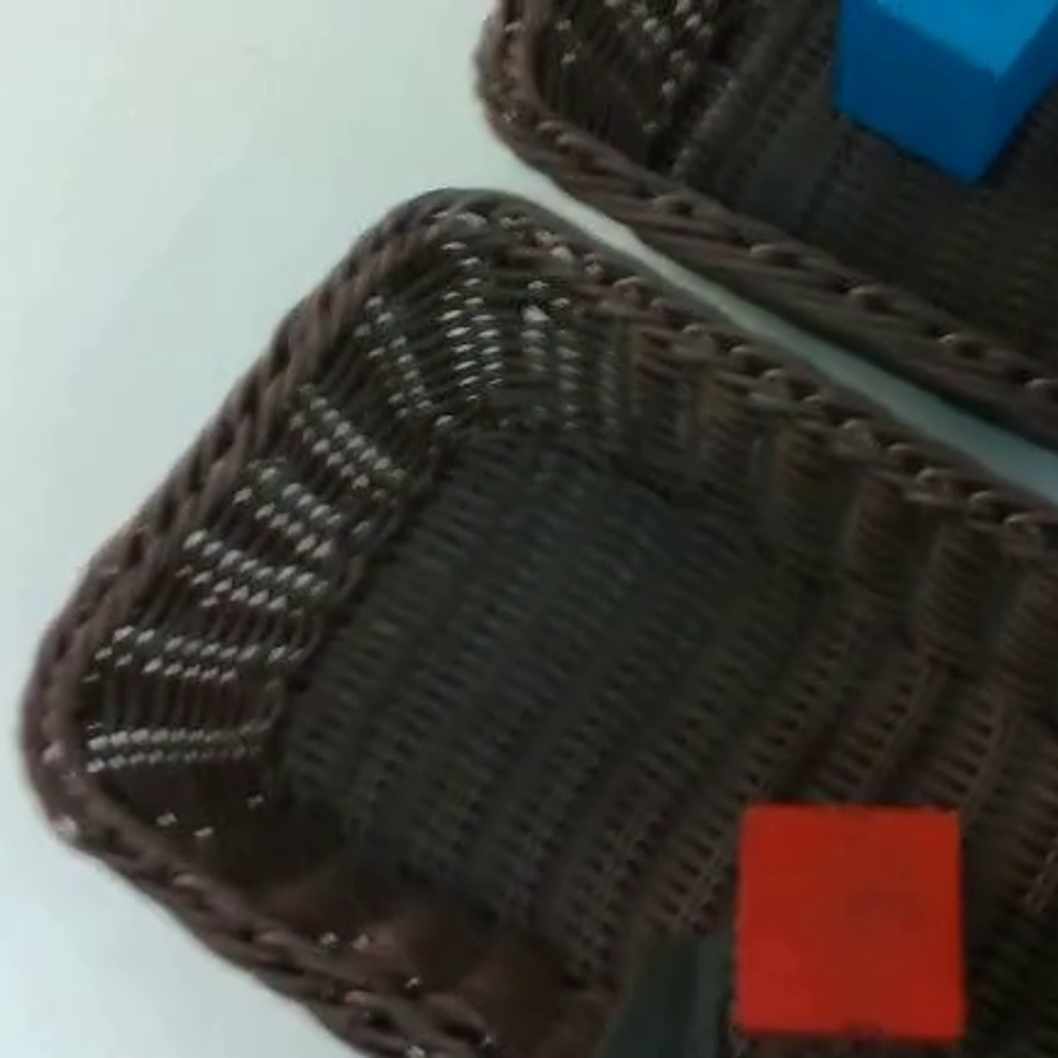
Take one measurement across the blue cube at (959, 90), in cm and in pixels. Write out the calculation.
True span ≈ 6.0 cm
Edge pixels: (836, 90), (1049, 90)
Apparent span = 1049 − 836 = 213 px
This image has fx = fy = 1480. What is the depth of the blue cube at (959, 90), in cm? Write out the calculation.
Depth = focal length × true span / apparent span = 1480 × 6.0 / 213 = 41.7 cm
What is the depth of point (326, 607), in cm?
39.8
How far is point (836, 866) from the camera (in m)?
0.33
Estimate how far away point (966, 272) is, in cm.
41.7
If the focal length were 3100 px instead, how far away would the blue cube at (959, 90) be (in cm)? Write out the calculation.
Depth = focal length × true span / apparent span = 3100 × 6.0 / 213 = 87.3 cm
